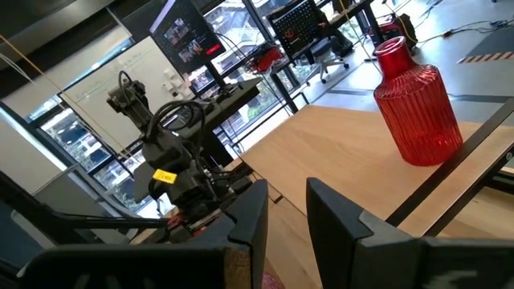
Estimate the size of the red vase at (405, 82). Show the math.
Physical span ≈ 13.0 cm
Edge pixels: (388, 40), (439, 162)
Span in the image = √((439 - 388)² + (162 - 40)²) = 132 px
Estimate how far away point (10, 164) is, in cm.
277.0
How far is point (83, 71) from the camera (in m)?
2.849
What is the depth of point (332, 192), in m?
0.089
